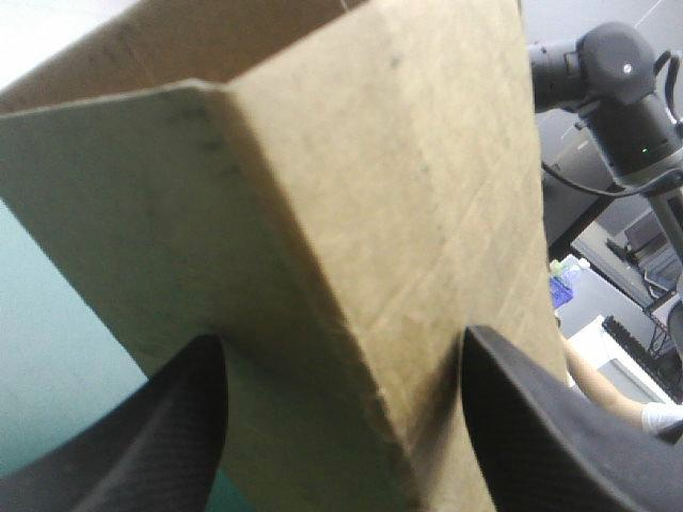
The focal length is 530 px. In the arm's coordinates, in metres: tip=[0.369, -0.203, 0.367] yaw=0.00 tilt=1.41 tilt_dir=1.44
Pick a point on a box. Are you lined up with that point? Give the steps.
Box: pixel (352, 213)
Spot straight below the gripper: (344, 368)
Gap right in the image ≈ -0.027 m
Gap up in the image ≈ -0.009 m, after correcting for the viewing angle (in raw pixels, the point is above the landing spot)
Image right, in the arm's axes = (cos(yaw), sin(yaw)) = (cos(0.00), sin(0.00)) = (1.000, 0.000)
Image up, in the arm's axes = (-sin(yaw), cos(yaw)) = (0.000, 1.000)
Move = gap right × image right + gap up × image up = -0.027 × (1.000, 0.000) + (-0.009) × (0.000, 1.000) = (-0.027, -0.009) m
Goal = tip + move = (0.369, -0.203) + (-0.027, -0.009) = (0.342, -0.212) m
Length of the move = √((-0.027)² + (-0.009)²) = 0.028 m
Lined up (within 0.02 m)? 0.028 ≥ 0.02, so no
